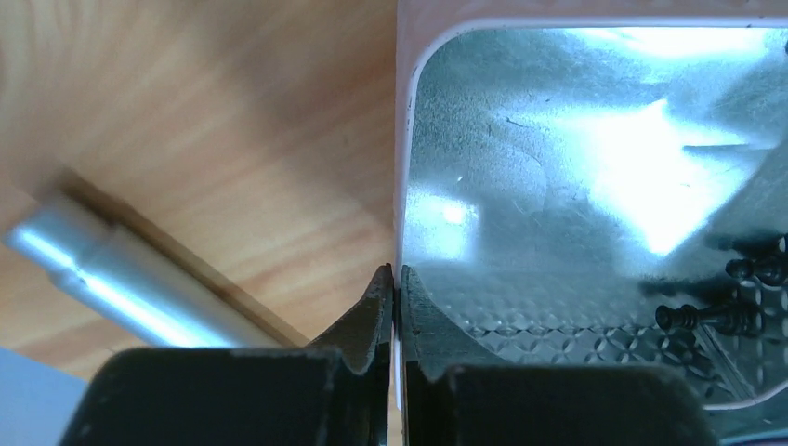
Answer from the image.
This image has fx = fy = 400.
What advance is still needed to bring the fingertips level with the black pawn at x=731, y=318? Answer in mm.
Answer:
5 mm
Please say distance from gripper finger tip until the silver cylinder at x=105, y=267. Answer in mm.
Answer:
109 mm
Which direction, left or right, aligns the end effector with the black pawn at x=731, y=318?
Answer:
Right
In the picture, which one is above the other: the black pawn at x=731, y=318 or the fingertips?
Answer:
The fingertips
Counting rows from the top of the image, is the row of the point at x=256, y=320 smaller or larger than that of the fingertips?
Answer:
Larger
